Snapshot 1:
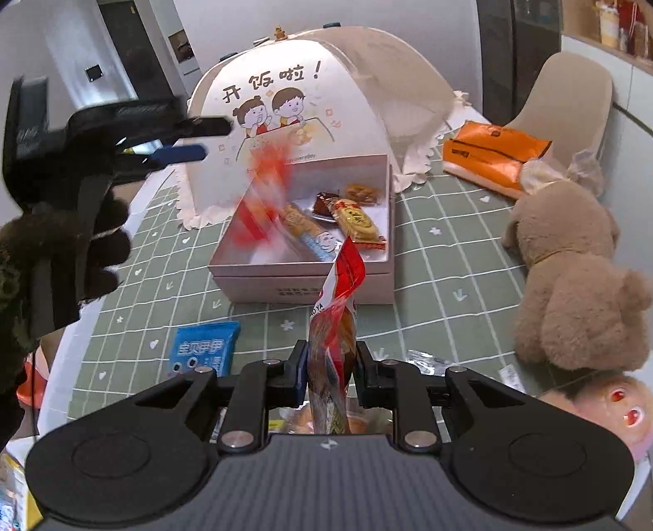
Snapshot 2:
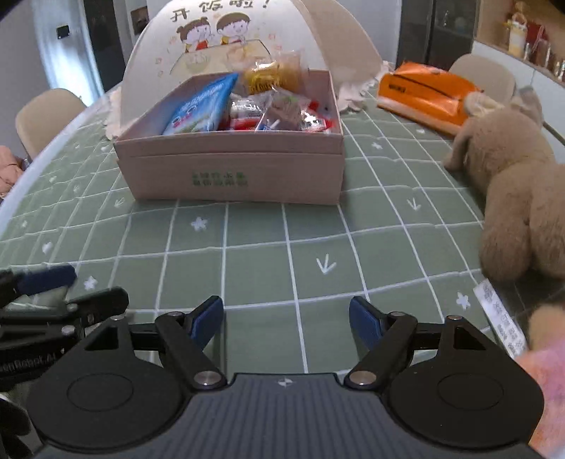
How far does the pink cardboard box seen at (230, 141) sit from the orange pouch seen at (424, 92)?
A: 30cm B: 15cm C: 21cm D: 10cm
A
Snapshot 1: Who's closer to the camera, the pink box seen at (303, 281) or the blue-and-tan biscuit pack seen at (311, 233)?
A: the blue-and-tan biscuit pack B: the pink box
B
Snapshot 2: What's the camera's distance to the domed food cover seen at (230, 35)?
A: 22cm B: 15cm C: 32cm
C
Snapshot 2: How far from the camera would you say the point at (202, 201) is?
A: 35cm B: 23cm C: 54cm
B
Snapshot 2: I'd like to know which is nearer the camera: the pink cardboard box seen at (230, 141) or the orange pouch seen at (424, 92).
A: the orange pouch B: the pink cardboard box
B
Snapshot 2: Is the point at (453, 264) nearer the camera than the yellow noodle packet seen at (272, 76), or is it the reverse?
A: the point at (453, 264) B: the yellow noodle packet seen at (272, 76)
A
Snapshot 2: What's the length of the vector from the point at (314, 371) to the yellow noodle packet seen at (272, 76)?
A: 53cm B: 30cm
B
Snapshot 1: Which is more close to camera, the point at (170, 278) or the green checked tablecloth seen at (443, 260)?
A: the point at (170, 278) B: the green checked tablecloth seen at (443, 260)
B
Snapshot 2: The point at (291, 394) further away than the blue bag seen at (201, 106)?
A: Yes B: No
B
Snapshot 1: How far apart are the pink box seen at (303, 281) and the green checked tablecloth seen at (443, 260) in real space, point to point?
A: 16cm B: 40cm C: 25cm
A
